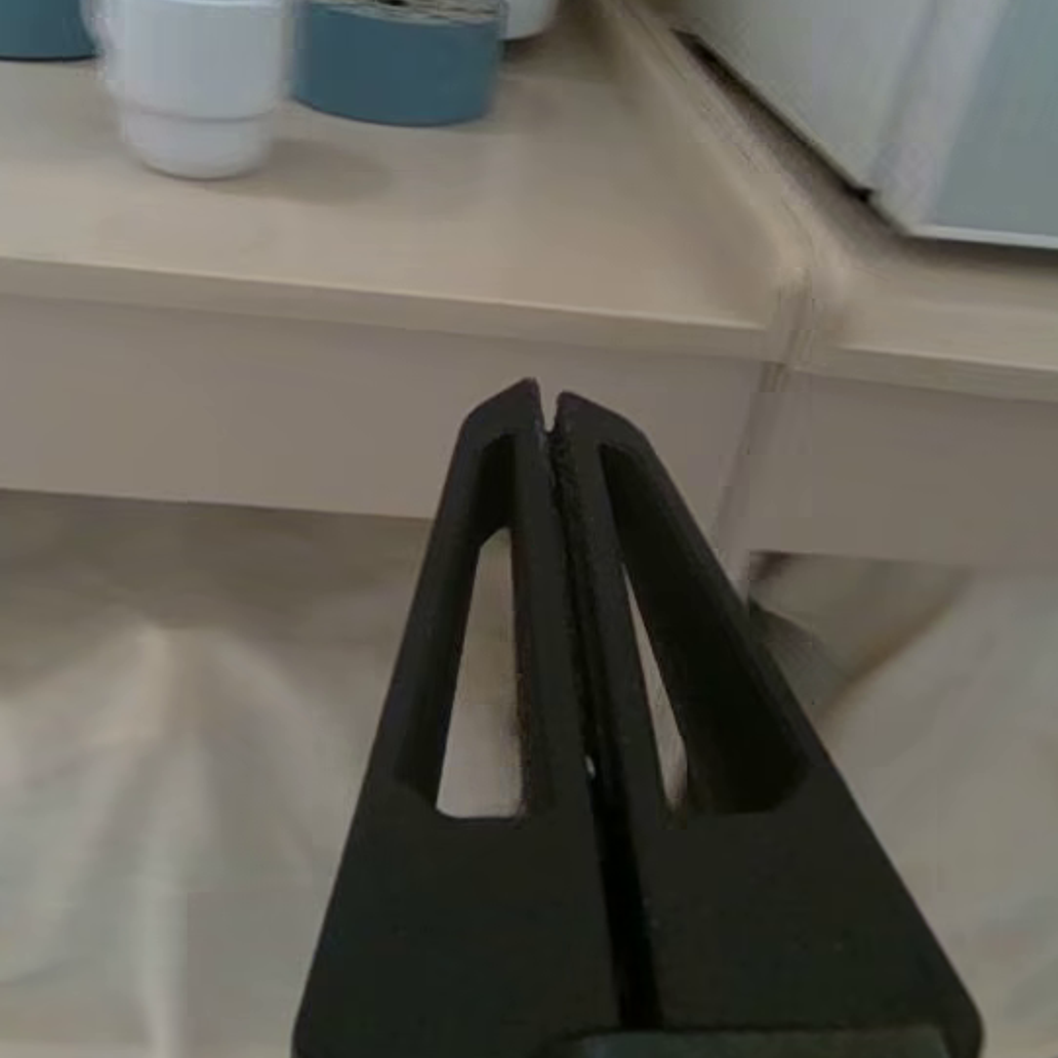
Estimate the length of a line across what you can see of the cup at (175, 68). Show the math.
Physical size ≈ 7.3 cm
Edge pixels: (100, 68), (287, 68)
Size in the image = 287 - 100 = 187 px
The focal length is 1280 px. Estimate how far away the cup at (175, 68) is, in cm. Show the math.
Distance = focal length · physical size / size in the image = 1280 · 7.3 / 187 = 50.0 cm
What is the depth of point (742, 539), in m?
0.549
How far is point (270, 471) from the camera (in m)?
0.512
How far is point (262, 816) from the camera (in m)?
0.728
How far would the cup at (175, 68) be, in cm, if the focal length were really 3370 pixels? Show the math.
Distance = focal length · physical size / size in the image = 3370 · 7.3 / 187 = 131.6 cm
